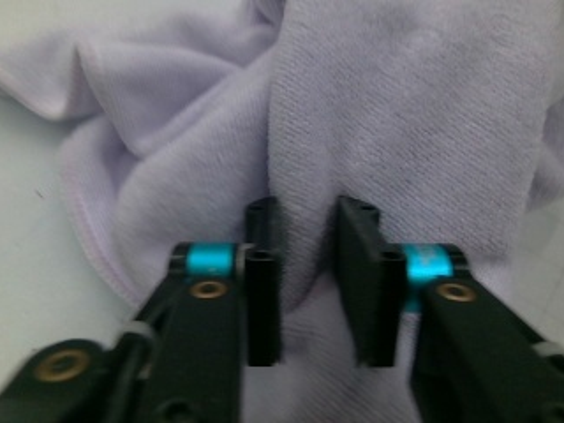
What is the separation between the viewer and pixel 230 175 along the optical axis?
0.112 meters

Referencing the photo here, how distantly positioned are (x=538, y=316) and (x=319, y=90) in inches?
4.29

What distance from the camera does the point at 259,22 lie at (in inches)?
6.43

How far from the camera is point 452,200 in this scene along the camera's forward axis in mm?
109

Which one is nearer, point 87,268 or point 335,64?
point 335,64

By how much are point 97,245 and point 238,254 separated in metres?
0.057

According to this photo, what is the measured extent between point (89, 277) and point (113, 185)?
0.036 m

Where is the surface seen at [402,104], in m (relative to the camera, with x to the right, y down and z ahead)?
(0.036, -0.032, 0.114)

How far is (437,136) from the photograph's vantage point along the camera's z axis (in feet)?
0.368

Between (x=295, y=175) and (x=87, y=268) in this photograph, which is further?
(x=87, y=268)

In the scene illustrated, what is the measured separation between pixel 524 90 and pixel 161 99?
0.393 ft

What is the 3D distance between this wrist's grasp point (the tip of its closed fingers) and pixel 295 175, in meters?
0.018

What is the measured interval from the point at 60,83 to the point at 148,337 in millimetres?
149

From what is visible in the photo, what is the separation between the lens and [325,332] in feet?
0.375

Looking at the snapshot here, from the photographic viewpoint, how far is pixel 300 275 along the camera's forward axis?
11.2 centimetres

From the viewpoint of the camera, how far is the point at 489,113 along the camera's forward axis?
0.360ft

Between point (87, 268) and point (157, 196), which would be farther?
point (87, 268)

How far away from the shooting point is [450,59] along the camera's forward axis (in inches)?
4.46

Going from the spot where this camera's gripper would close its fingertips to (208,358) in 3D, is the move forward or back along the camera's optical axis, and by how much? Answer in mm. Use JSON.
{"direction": "back", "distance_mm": 58}

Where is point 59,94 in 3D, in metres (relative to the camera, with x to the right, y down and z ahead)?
(-0.099, -0.052, 0.165)

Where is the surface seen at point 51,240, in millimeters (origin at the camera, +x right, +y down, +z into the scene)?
(-92, 12, 148)

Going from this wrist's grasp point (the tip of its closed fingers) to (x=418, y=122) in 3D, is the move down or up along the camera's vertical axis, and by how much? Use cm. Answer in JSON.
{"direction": "up", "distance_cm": 3.3}

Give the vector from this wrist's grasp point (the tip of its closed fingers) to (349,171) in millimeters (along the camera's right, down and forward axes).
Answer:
(13, -18, 3)

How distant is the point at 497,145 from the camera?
108mm
